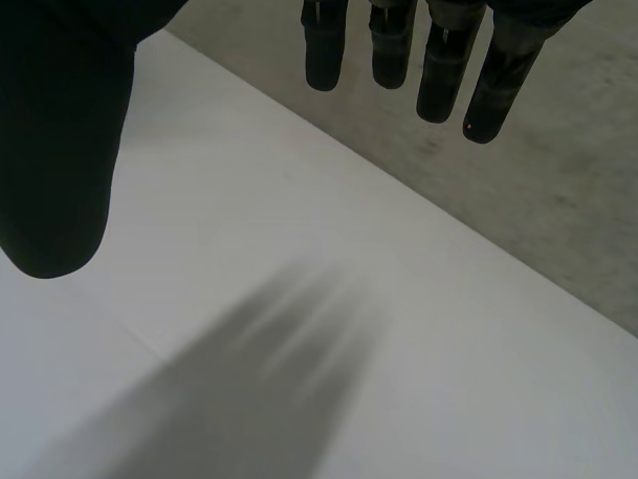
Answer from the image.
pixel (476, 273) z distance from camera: 512 mm
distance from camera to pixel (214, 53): 764 mm
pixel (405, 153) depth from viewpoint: 675 mm
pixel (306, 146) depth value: 597 mm
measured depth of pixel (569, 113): 566 mm
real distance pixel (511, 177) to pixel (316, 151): 294 mm
